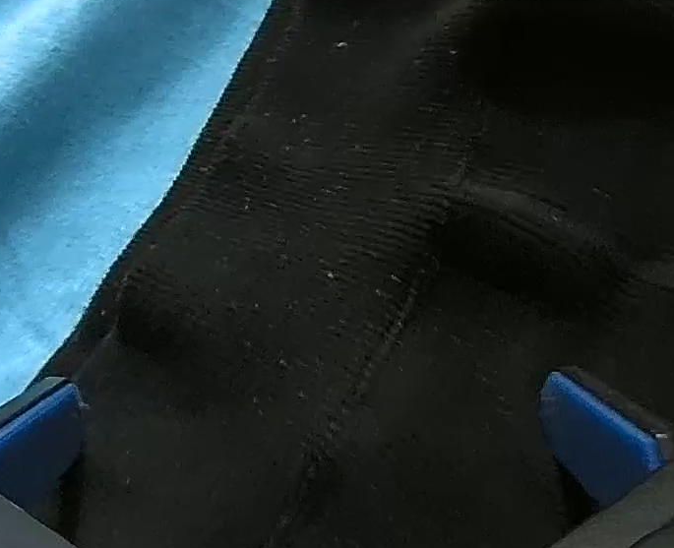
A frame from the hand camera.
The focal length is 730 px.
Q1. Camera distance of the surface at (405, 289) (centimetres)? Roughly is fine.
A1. 17

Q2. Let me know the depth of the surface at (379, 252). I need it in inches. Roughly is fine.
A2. 7

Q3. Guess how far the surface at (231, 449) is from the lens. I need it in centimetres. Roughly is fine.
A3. 15

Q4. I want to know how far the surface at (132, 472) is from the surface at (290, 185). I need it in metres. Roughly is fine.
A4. 0.08

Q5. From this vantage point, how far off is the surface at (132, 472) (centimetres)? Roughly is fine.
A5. 15

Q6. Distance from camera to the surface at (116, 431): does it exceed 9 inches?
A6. no

